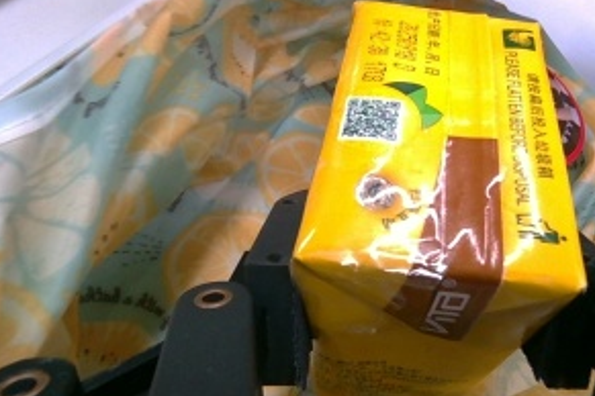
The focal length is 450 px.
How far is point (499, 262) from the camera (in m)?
0.069
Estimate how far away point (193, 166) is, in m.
0.148
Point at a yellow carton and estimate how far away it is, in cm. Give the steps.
Pixel: (438, 268)
Edge pixels: (309, 199), (575, 230)
Apparent size = sqrt((575 - 309)^2 + (230 - 199)^2) = 268 px
Real size: about 4.4 cm
Distance = focal length * real size / apparent size = 450 * 4.4 / 268 = 7.4 cm
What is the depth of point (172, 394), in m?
0.053
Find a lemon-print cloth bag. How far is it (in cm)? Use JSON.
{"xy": [107, 182], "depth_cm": 10.3}
